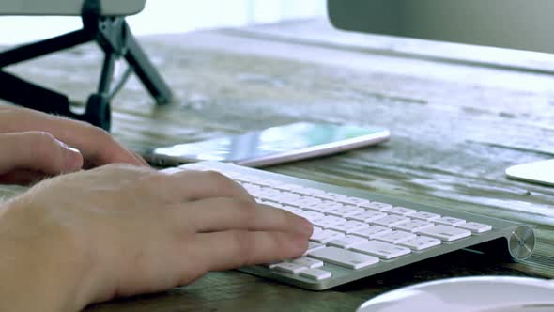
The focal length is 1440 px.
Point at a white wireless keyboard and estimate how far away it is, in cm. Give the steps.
Position in the image: (364, 229)
Edges: (161, 170), (530, 249)
Apparent size = √((530 − 161)² + (249 − 170)²) = 377 px
Physical size ≈ 20.8 cm
Distance = focal length × physical size ÷ apparent size = 1440 × 20.8 ÷ 377 = 79.4 cm
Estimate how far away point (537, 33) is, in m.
1.023
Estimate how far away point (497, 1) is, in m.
1.056
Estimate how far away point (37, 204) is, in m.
0.743
